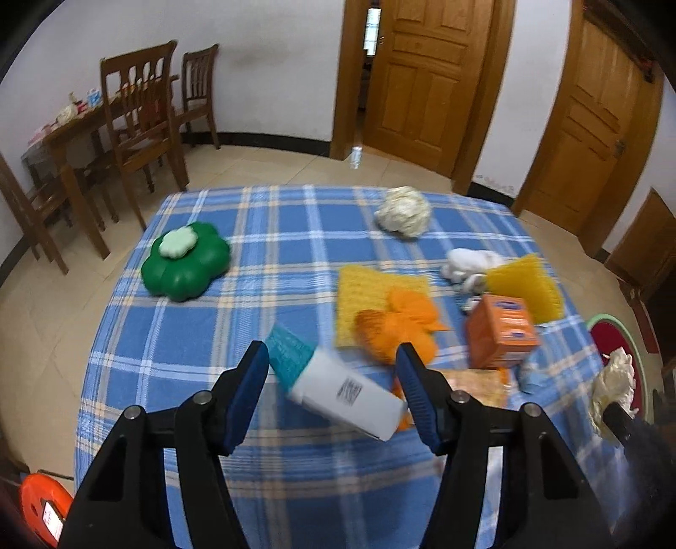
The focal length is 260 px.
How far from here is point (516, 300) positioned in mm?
181

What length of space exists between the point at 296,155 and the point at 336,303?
1.788 meters

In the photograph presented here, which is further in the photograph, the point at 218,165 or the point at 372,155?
the point at 372,155

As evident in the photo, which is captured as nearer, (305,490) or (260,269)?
(305,490)

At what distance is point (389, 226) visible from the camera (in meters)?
0.282

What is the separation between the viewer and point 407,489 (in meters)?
0.125

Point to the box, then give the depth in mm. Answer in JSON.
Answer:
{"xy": [338, 391], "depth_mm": 99}

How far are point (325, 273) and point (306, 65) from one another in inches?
66.87

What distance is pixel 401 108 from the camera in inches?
61.86

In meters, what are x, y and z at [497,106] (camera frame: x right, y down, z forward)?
(0.952, -1.015, 1.044)

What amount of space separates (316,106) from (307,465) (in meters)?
1.841

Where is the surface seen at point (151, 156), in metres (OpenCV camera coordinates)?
(-0.884, -0.590, 0.910)

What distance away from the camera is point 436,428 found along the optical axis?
6.3 centimetres

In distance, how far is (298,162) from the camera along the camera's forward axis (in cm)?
164.1

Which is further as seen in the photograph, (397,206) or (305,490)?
(397,206)

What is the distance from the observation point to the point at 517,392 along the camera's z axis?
0.170 metres

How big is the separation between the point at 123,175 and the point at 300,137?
4.071ft

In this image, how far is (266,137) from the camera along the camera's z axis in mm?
1715
